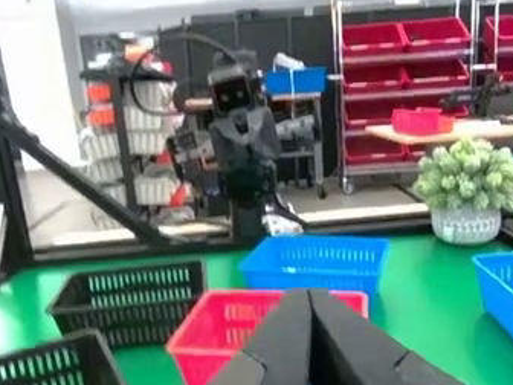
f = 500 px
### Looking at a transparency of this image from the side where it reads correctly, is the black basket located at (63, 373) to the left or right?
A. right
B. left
B.

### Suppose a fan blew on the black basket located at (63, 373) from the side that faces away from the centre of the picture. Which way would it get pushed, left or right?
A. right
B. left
A.

